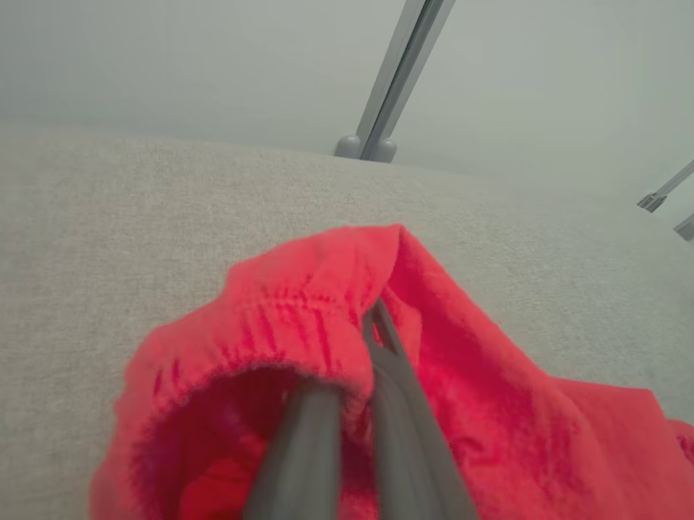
Depth of the spot at column 0, row 336 from the viewer?
Answer:
125 mm.
Can you tell how far the spot at column 551, row 263 is from the camera?
Answer:
279 mm.
I need the actual distance from the spot at column 670, row 375 to the spot at column 551, row 263, not the on-screen one.
Answer:
112 mm.
